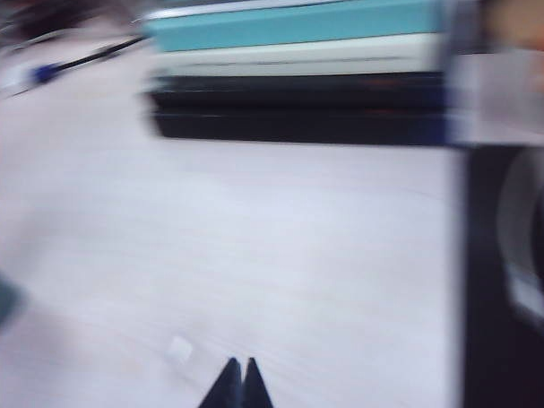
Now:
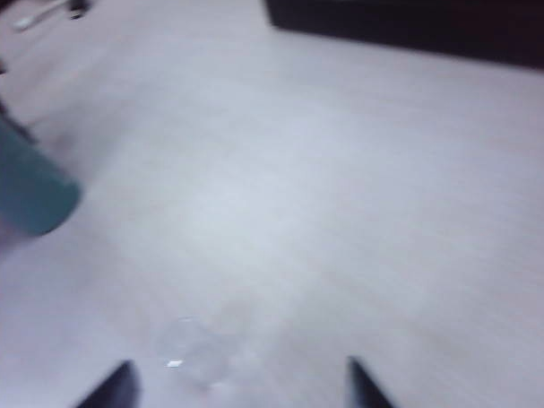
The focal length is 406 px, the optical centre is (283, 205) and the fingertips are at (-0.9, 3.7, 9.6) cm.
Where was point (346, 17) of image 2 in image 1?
[218, 126]
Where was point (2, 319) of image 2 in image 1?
out of view
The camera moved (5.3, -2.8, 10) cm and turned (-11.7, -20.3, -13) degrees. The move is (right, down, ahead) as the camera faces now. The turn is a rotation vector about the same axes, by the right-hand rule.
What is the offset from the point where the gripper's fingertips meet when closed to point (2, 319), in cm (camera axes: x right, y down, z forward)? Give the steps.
Same point in image 1: out of view, so can't triangulate
Depth by eye ≈ 23.7 cm
Right of the camera = (x - centre x) * depth / focal length = (2 - 283) * 23.7 / 406 = -16.4 cm
Down from the camera = (y - centre y) * depth / focal length = (319 - 205) * 23.7 / 406 = 6.7 cm
Offset = (right, down, depth) - fingertips = (-16.4, 6.7, 23.7) - (-0.9, 3.7, 9.6) = (-15.5, 3.0, 14.1) cm
Between the fingers? no
